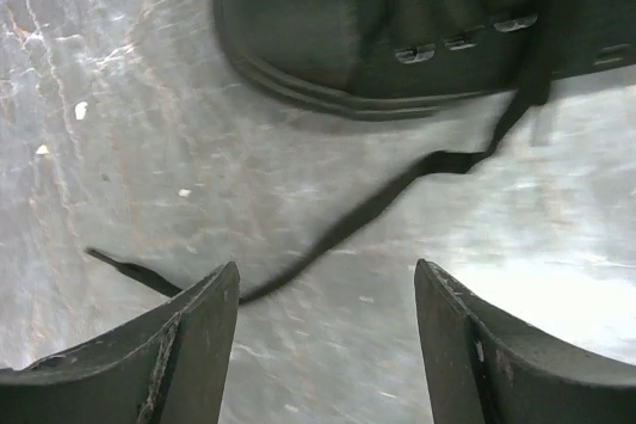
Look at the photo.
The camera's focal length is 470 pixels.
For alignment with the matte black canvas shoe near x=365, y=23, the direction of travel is right.
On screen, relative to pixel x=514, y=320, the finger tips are higher.
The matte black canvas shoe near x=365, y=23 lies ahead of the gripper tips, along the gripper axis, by 62 mm.
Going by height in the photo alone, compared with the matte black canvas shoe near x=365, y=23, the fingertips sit lower.
